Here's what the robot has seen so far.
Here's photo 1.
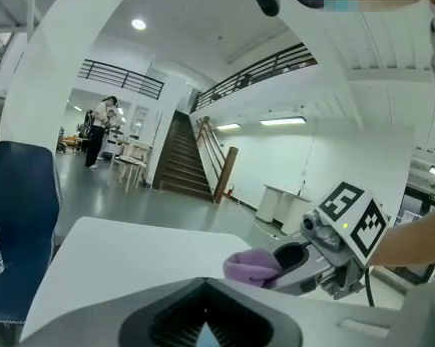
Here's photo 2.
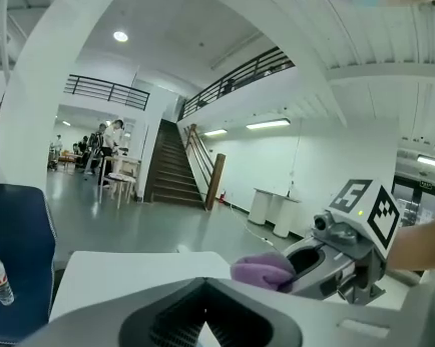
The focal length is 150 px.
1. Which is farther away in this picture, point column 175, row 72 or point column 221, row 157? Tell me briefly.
Farther: point column 175, row 72
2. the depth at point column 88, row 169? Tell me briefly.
3.29 m or so.
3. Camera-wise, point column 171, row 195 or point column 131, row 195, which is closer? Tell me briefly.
Point column 131, row 195, by the look of it.
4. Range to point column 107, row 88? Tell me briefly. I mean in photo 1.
4.49 m.
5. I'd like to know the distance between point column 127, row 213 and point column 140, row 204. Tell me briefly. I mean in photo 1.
Just about 0.35 m.
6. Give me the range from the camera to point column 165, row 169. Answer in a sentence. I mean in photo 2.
I'd say 3.62 m.
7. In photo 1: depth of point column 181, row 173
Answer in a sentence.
Its depth is about 3.42 m.
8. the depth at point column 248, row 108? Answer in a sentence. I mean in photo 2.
I'd estimate 3.60 m.
